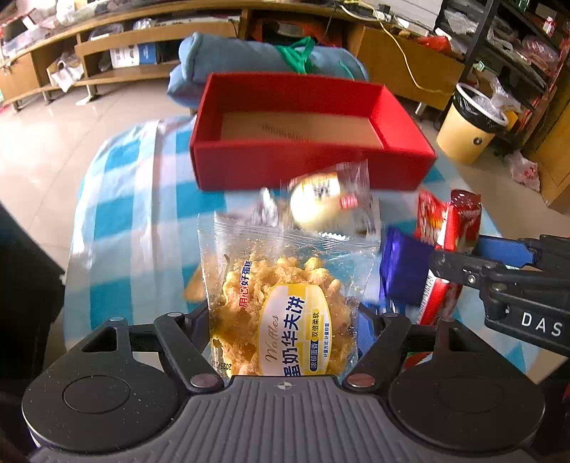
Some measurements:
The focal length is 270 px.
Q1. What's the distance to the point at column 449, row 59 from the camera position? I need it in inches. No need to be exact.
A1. 26 inches

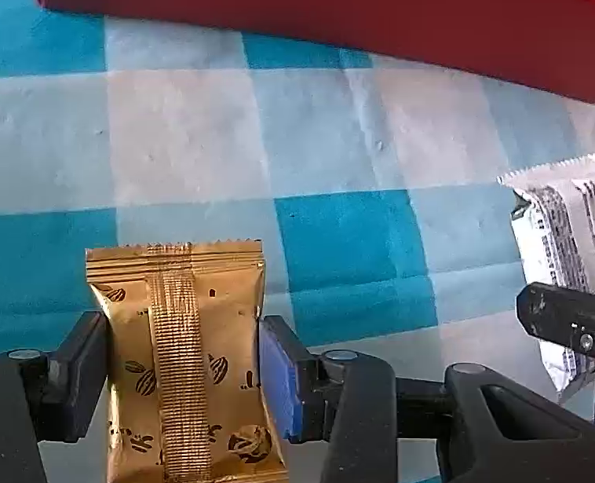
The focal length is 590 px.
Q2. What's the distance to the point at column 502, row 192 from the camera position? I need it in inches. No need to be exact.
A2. 10 inches

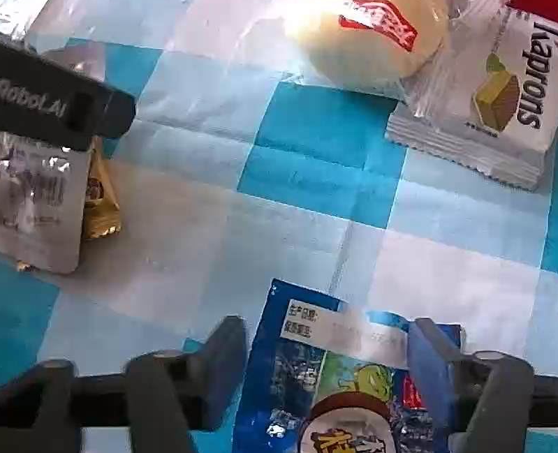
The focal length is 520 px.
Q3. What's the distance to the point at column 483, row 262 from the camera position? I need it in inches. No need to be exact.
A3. 6 inches

